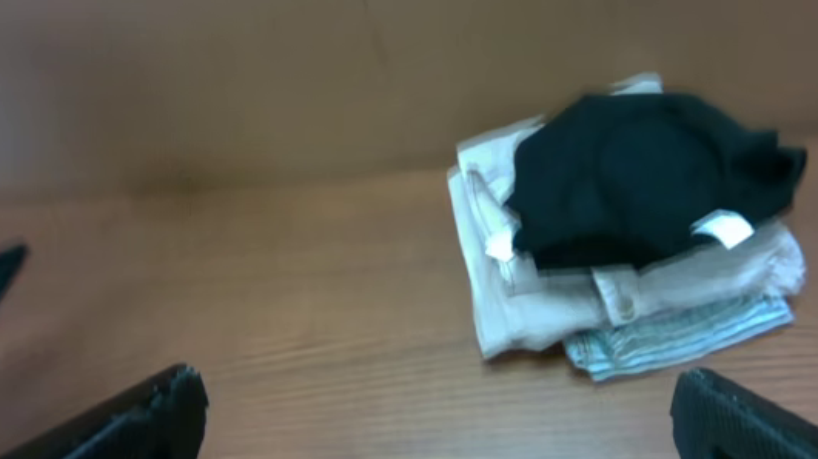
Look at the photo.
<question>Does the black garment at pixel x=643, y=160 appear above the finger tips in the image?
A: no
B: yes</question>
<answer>B</answer>
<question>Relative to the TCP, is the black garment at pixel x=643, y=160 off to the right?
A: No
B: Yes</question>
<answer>B</answer>
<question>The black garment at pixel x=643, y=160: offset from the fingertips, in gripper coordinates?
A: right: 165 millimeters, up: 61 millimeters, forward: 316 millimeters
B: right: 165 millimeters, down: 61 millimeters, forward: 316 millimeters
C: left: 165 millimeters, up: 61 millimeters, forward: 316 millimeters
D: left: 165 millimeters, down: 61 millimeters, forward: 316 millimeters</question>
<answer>B</answer>
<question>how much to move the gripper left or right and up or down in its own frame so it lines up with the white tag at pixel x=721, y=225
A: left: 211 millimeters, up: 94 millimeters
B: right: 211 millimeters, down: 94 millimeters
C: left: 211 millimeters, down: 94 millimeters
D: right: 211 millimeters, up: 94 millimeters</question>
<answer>B</answer>
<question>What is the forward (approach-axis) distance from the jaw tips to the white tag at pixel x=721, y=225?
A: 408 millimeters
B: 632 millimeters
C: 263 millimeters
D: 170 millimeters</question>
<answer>C</answer>
